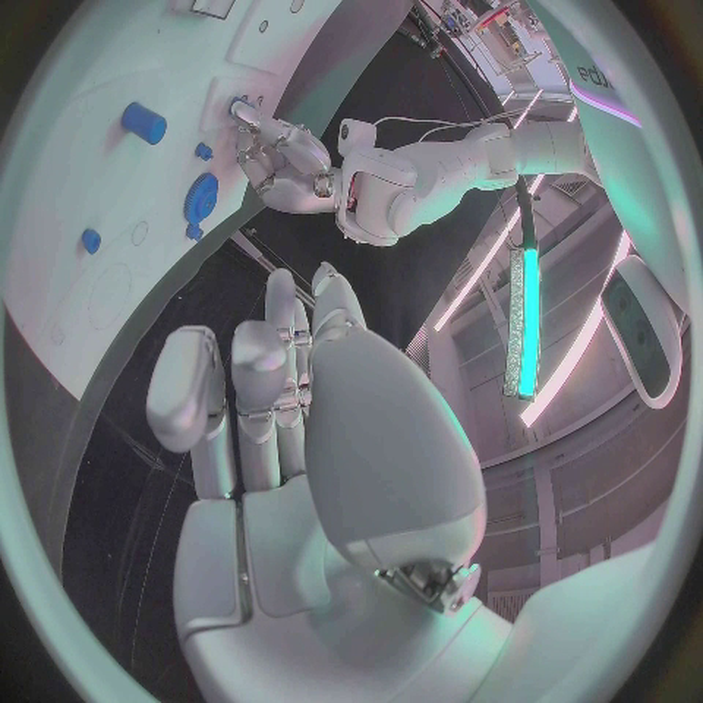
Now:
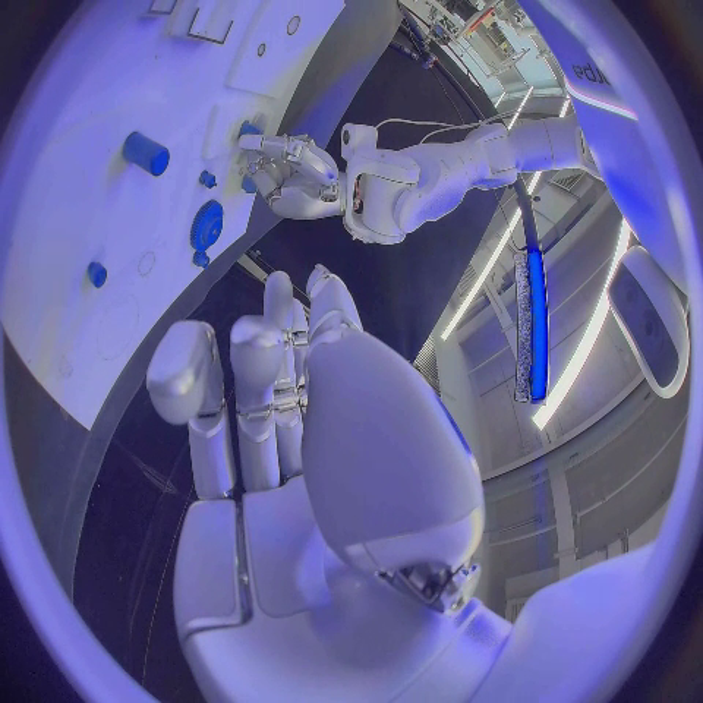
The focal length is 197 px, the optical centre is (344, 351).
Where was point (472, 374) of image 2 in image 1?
[463, 367]
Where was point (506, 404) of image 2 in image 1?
[495, 400]
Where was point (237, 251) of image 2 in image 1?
[231, 227]
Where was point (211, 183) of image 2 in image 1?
[207, 156]
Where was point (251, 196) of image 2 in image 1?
[245, 175]
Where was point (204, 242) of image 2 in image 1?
[197, 215]
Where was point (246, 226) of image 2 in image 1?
[242, 201]
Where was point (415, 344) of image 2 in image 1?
[407, 334]
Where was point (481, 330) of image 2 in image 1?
[474, 324]
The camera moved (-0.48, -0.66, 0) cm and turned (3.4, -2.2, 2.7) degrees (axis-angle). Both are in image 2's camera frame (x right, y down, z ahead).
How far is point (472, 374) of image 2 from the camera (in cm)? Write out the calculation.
Match in image 1: (463, 367)
Lens distortion: too large to triangulate
Estimated depth ≈ 282.7 cm
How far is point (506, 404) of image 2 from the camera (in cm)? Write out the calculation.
Match in image 1: (495, 400)
Lens distortion: too large to triangulate
Estimated depth ≈ 237.8 cm
